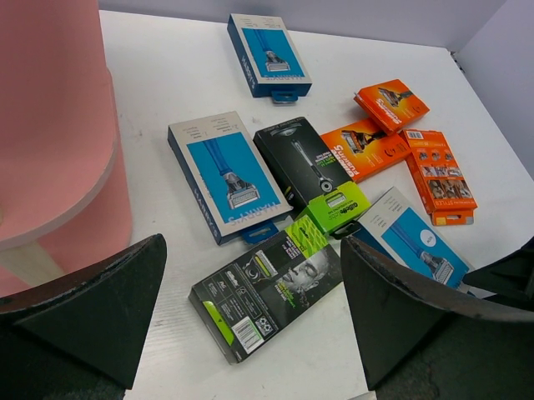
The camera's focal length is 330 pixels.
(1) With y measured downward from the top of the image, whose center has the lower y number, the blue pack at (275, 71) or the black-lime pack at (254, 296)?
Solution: the blue pack
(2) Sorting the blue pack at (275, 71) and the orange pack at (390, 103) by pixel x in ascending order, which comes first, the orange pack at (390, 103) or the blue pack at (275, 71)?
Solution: the blue pack
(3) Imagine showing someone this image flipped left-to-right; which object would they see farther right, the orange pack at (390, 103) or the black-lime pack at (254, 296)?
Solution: the black-lime pack
